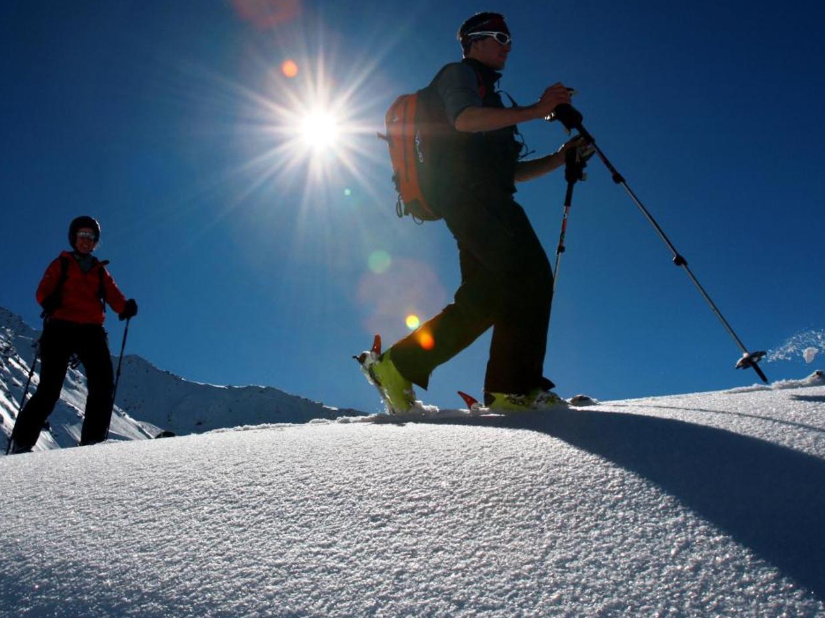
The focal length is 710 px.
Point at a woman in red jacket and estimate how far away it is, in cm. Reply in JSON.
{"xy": [74, 334], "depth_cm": 458.4}
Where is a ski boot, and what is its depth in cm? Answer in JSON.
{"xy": [525, 402], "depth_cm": 271.0}
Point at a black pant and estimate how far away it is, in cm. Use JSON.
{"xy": [488, 297], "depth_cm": 297.3}
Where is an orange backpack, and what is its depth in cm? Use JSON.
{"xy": [417, 152], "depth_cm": 317.9}
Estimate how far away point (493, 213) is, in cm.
298.8
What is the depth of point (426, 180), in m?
3.15
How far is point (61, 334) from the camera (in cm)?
451.5
